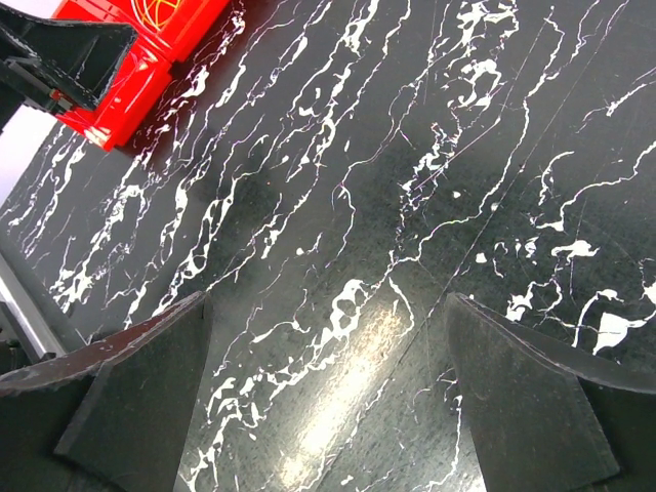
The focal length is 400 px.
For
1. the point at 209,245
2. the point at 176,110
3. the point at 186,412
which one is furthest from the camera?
the point at 176,110

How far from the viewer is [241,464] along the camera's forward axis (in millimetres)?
289

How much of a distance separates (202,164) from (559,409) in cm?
38.7

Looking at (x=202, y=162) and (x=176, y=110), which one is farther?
(x=176, y=110)

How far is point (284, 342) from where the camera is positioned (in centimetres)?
30.3

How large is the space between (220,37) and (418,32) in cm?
23.9

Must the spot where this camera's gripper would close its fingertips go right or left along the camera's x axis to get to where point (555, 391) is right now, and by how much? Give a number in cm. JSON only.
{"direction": "right", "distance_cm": 4.5}

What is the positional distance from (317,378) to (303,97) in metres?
0.246

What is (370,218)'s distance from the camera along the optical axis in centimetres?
30.2

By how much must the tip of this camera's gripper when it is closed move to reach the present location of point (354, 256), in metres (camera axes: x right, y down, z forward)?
(0.018, -0.015, 0.149)

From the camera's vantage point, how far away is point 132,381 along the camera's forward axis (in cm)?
9.0

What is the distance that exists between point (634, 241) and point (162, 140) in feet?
1.429

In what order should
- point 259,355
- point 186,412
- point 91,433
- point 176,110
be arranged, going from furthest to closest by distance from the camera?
point 176,110 → point 259,355 → point 186,412 → point 91,433

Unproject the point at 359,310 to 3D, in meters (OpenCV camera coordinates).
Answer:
(0.019, 0.042, 0.284)

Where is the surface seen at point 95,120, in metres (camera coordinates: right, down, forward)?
(-0.262, -0.144, 0.441)

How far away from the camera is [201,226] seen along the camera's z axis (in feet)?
1.238

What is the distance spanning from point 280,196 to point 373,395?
0.179 m

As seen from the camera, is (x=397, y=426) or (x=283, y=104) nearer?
(x=397, y=426)

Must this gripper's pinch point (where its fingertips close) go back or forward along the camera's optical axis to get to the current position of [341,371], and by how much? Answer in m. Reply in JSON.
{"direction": "forward", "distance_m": 0.127}

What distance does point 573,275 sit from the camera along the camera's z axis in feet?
0.763

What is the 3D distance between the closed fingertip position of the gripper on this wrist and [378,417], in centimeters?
14.3

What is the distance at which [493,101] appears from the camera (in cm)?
28.6

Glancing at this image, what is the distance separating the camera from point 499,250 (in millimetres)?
255

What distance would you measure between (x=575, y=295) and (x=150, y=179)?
1.332ft

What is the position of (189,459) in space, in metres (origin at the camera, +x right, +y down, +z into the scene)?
(-0.111, 0.163, 0.310)

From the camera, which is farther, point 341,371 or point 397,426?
point 341,371

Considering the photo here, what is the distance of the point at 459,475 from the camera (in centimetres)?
22.8
